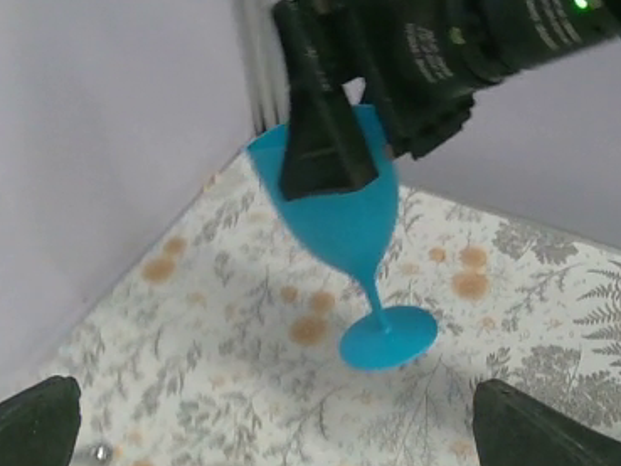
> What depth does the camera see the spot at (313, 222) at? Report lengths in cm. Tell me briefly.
41.0 cm, roughly.
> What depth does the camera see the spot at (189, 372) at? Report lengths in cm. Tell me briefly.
66.5 cm, roughly.
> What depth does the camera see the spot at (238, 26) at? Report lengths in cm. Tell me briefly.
84.5 cm, roughly.
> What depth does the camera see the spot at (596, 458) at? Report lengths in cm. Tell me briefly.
9.5 cm, roughly.
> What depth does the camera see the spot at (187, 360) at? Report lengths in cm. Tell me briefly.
67.6 cm, roughly.
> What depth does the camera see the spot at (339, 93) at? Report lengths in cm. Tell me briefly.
33.6 cm, roughly.
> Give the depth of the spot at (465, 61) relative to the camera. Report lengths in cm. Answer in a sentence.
That's 30.7 cm.
